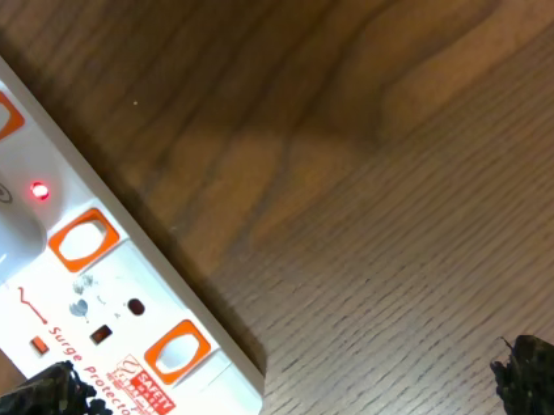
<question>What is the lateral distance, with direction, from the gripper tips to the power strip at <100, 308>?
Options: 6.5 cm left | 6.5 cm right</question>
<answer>6.5 cm left</answer>
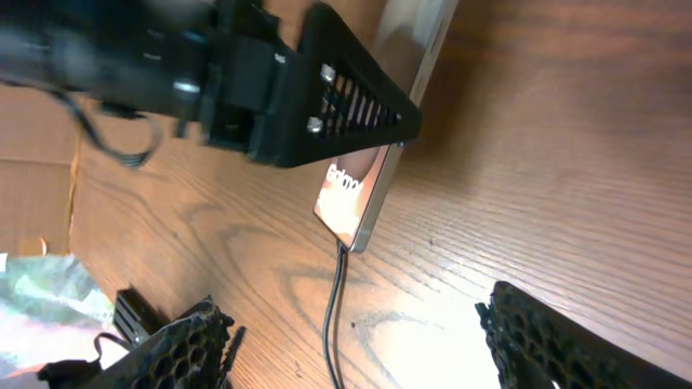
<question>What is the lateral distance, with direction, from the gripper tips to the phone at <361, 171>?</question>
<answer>1.0 cm right</answer>
